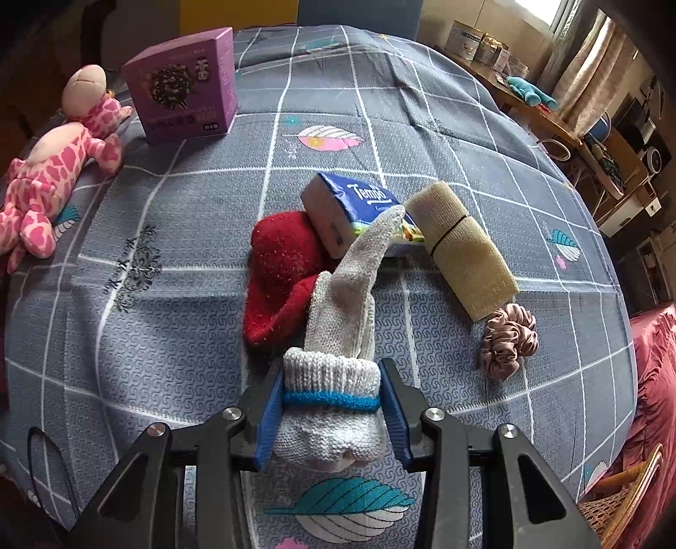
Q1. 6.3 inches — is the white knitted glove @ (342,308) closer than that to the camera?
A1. Yes

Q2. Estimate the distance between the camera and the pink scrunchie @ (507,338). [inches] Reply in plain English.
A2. About 5.5 inches from the camera.

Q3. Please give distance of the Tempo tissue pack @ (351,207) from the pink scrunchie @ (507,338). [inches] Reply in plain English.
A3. Looks like 5.1 inches.

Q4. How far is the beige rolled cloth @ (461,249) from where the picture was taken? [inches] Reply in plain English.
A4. Close to 6.4 inches.

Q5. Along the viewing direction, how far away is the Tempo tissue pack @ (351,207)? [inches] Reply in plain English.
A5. Roughly 5.3 inches from the viewpoint.

